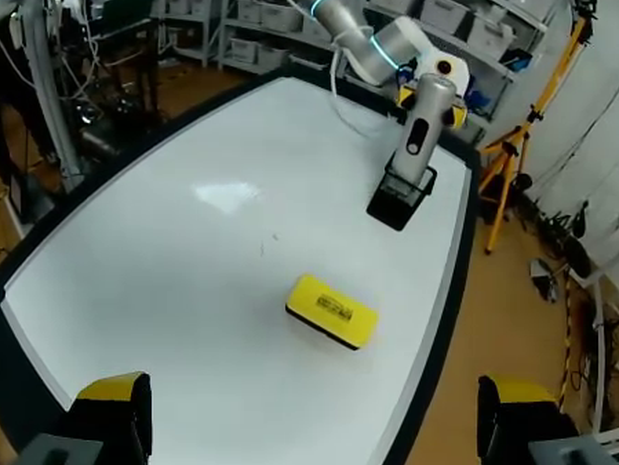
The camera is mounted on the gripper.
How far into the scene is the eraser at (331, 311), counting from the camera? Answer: 340 mm
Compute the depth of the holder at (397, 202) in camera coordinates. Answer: 447 mm
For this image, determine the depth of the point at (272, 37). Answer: 2133 mm
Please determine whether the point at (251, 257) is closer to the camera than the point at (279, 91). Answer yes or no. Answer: Yes
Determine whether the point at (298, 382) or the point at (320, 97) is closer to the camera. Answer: The point at (298, 382)
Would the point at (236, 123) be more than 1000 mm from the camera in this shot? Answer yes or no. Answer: No
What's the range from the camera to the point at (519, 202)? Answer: 2077 mm
